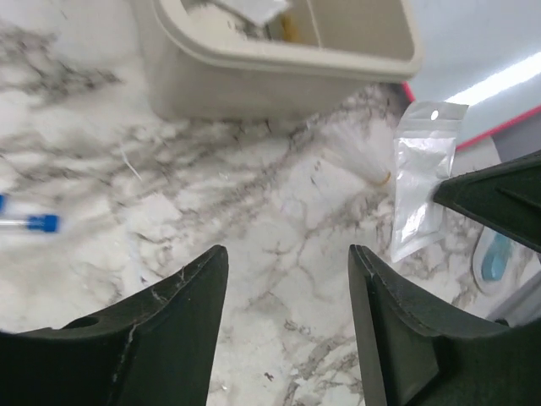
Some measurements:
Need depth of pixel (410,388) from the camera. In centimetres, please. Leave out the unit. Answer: 6.6
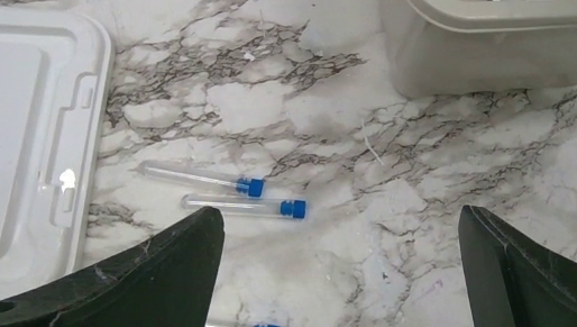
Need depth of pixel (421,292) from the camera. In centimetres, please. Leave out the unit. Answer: 33.0
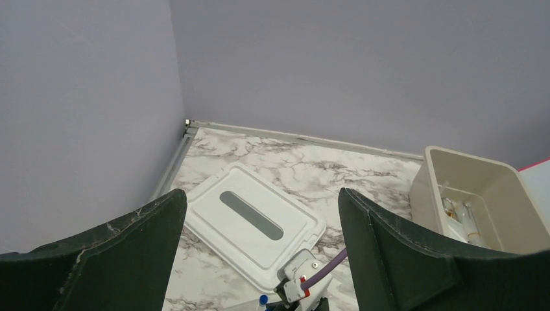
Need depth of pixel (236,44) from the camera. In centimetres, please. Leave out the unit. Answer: 68.4
